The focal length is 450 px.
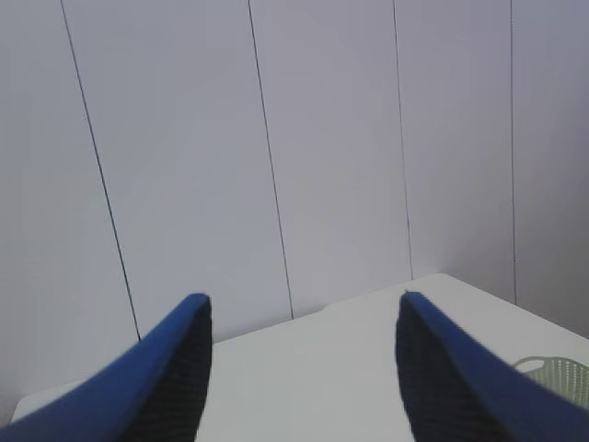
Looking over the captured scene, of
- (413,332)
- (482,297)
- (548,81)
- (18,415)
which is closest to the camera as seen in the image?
(413,332)

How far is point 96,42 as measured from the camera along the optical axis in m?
0.952

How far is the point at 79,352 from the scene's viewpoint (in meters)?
1.072

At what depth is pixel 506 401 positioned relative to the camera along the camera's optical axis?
71mm

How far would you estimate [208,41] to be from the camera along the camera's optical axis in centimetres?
102.9

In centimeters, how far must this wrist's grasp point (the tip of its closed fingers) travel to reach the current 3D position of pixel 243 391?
91.1

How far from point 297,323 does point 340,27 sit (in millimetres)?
769

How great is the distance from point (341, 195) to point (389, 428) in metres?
0.608

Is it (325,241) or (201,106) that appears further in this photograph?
(325,241)

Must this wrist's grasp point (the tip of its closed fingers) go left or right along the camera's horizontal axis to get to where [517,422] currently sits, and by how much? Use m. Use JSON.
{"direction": "right", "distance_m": 0.029}

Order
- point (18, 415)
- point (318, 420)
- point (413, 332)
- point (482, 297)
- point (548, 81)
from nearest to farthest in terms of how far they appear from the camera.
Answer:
point (413, 332) → point (318, 420) → point (18, 415) → point (482, 297) → point (548, 81)

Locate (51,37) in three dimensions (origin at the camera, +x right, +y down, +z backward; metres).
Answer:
(-0.491, -0.339, -0.922)

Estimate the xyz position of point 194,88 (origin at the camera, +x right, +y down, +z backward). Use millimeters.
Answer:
(-231, -267, -1041)

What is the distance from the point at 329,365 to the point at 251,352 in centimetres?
20.4

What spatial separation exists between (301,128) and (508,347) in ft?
2.267

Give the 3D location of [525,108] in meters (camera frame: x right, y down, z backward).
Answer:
(0.703, -0.297, -1.397)

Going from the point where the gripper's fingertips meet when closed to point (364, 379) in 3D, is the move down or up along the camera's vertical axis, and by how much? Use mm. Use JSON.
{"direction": "down", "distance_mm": 326}

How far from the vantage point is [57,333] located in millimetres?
1046

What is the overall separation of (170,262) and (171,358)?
1062 millimetres

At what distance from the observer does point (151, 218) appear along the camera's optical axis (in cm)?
106.8

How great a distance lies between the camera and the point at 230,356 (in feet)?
3.589

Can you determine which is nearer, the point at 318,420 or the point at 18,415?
the point at 318,420

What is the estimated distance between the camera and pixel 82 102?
0.968 m

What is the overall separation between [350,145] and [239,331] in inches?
22.71

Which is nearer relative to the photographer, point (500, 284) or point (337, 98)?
point (337, 98)

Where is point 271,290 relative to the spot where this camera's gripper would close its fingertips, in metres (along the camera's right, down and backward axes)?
(-0.068, 0.197, -1.097)

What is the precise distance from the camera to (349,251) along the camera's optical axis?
1283mm
